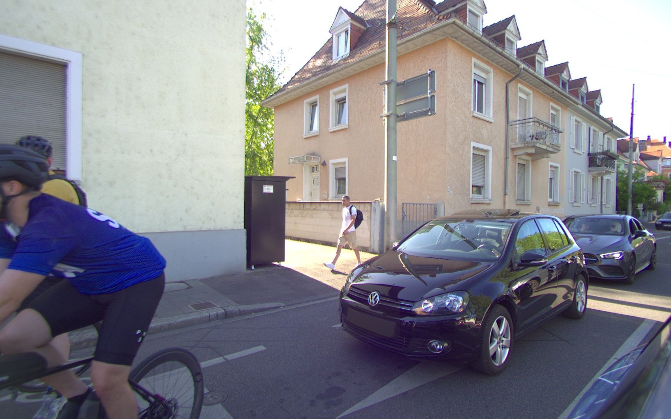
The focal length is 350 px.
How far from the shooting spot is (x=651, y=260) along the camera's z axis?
330 inches

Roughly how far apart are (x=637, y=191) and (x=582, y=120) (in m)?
14.6

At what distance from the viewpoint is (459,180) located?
498 inches

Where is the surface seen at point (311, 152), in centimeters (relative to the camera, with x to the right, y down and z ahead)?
(-100, -263, 1777)

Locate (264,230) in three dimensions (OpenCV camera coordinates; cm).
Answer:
(-147, 53, 761)

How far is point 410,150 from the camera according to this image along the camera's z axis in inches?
524

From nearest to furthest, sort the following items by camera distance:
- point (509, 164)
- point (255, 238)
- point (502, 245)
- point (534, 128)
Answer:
point (502, 245)
point (255, 238)
point (509, 164)
point (534, 128)

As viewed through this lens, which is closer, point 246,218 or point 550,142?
point 246,218

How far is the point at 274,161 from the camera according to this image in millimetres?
20919

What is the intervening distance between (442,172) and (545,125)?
22.1 ft

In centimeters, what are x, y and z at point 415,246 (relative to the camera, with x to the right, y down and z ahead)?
(113, 53, 466)

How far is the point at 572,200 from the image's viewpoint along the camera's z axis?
2083 cm

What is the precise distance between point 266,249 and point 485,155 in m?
10.6

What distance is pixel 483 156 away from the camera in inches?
558

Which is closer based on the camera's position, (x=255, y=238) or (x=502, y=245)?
(x=502, y=245)

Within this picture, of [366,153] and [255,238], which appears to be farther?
[366,153]

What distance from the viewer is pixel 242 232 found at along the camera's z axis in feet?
23.4

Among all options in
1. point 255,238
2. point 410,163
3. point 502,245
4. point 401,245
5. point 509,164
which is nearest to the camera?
point 502,245

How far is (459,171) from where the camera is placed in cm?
1261

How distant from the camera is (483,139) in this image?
13.8 metres

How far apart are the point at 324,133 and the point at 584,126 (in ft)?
57.2

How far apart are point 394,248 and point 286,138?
1630cm

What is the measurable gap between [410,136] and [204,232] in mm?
9145
